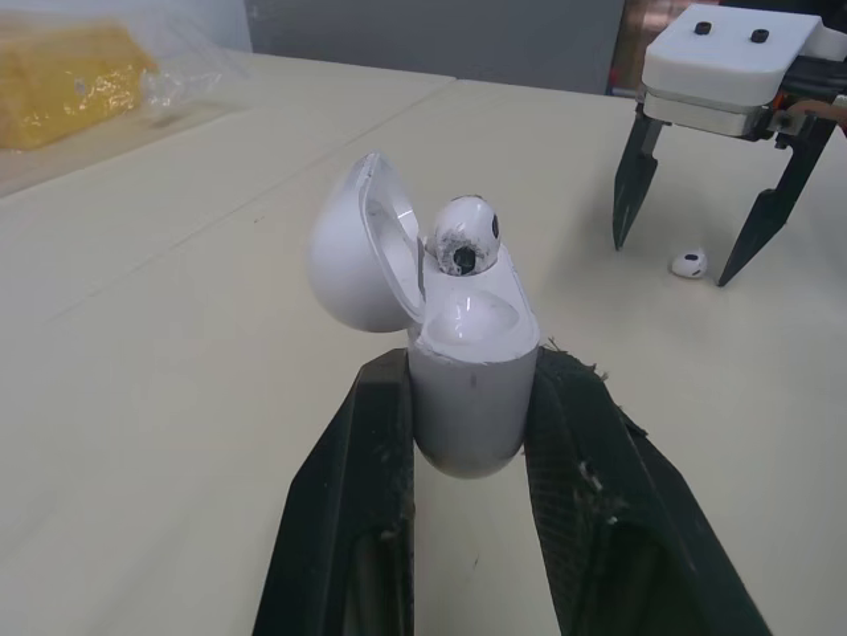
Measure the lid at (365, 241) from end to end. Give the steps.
True span ≈ 2.8 cm
Edge pixels: (365, 157), (365, 330)
Apparent span = 330 - 157 = 173 px
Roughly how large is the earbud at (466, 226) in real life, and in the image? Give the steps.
True span ≈ 1.3 cm
Edge pixels: (466, 196), (466, 274)
Apparent span = 274 - 196 = 78 px
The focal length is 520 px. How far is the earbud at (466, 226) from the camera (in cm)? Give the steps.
Depth = focal length × true span / apparent span = 520 × 1.3 / 78 = 8.7 cm
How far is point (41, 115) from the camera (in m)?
0.44
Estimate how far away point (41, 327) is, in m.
0.25
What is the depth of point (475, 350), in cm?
7.4
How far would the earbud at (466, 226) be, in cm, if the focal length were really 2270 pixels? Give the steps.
Depth = focal length × true span / apparent span = 2270 × 1.3 / 78 = 37.8 cm
